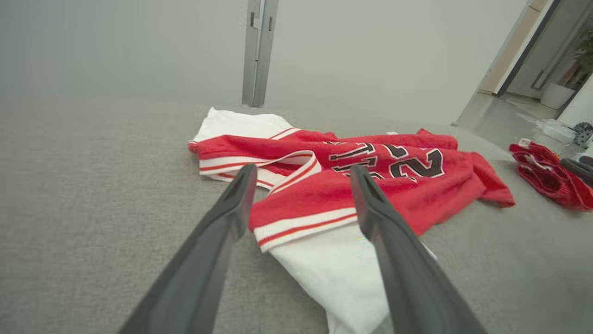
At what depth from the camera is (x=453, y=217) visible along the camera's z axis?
0.887 feet

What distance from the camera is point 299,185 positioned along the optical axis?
7.35 inches

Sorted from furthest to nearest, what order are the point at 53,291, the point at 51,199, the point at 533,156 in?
the point at 533,156 → the point at 51,199 → the point at 53,291

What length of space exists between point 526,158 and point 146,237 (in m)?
0.602

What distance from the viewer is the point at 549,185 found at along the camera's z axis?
1.233 feet

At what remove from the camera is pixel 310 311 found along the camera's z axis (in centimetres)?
16.0

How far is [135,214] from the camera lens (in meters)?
0.187

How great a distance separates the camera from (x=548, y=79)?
3.675 m

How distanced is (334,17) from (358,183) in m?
0.711

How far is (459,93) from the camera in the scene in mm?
983

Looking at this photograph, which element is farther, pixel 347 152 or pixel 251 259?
pixel 347 152

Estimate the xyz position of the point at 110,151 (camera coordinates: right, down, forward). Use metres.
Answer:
(-0.202, -0.009, 0.240)

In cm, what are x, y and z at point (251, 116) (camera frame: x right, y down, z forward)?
(-7.3, -7.1, 36.8)

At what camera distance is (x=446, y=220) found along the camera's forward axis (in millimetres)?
263

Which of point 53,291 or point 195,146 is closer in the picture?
point 53,291

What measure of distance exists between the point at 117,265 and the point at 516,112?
176.92 inches

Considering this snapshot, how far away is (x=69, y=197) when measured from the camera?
0.187 metres

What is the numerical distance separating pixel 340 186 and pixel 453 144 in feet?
0.960

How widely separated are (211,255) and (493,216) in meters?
0.366

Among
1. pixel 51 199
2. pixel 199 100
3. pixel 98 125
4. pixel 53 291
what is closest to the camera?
pixel 53 291

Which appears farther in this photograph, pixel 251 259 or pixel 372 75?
pixel 372 75

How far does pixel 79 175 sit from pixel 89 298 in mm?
125

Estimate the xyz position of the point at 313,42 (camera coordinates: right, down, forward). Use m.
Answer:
(0.052, -0.356, 0.682)
